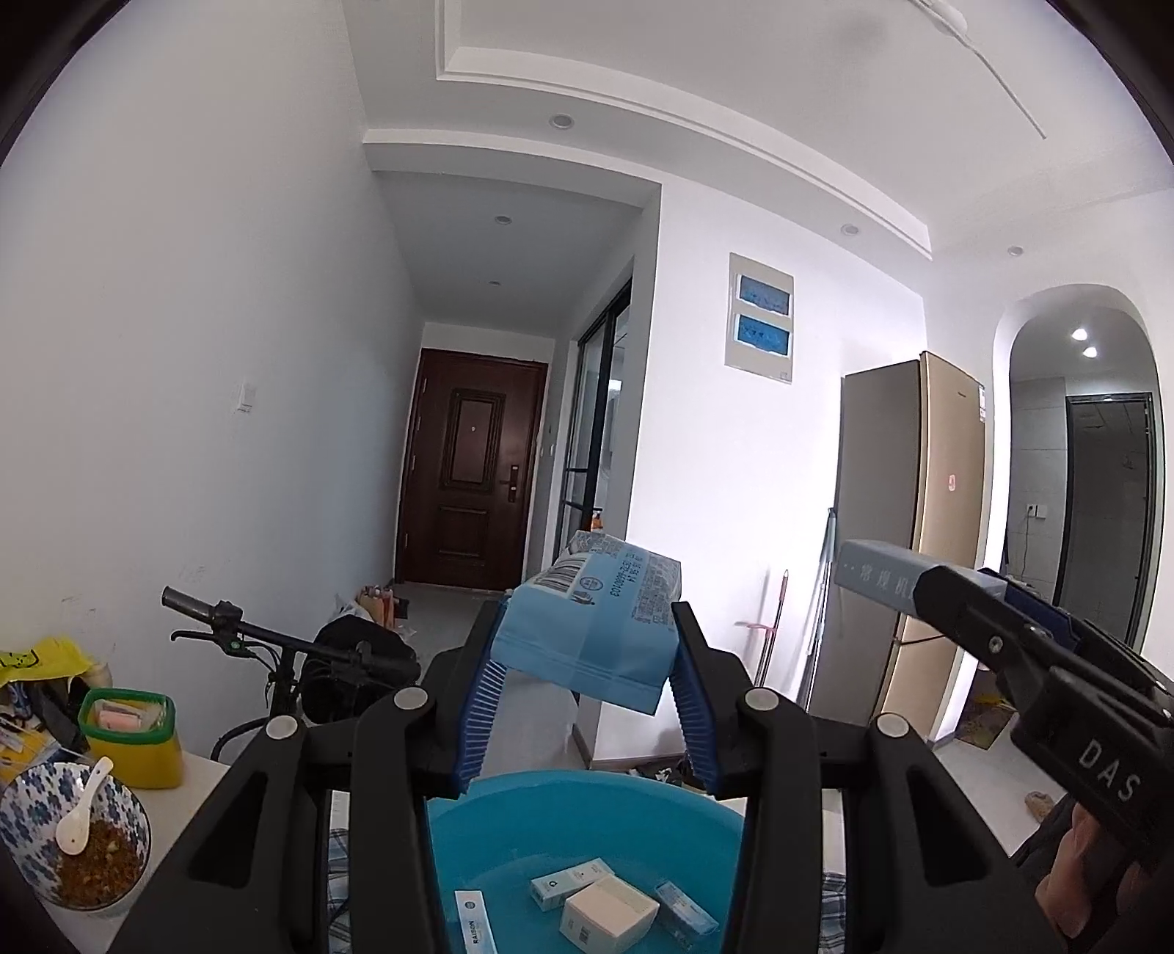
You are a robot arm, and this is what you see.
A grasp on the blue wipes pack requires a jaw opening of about 39 millimeters.
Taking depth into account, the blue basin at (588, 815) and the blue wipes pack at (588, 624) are 409 millimeters apart.
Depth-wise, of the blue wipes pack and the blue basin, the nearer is the blue wipes pack.
